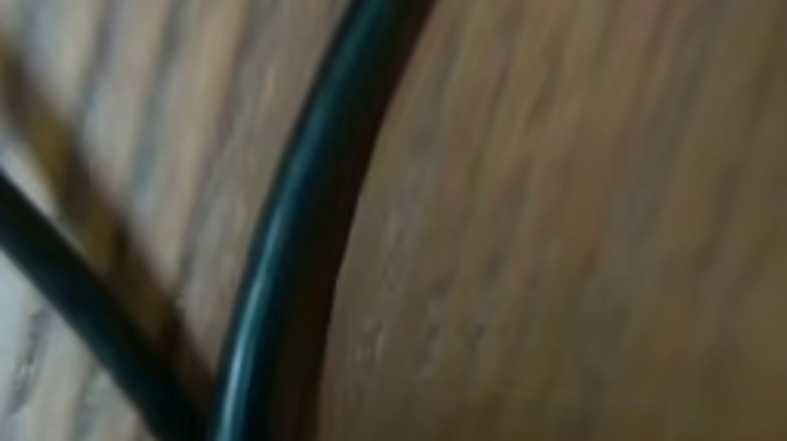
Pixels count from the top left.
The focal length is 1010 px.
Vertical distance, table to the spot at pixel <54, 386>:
0.000 metres
